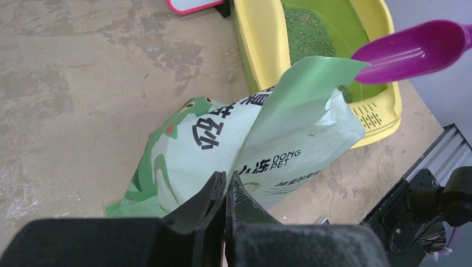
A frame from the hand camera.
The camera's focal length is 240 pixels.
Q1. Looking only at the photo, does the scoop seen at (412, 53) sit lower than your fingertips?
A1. No

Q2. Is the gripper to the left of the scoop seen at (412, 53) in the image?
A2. Yes

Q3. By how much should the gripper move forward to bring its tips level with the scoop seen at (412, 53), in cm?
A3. 18.4

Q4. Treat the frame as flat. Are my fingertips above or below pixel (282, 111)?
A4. Below

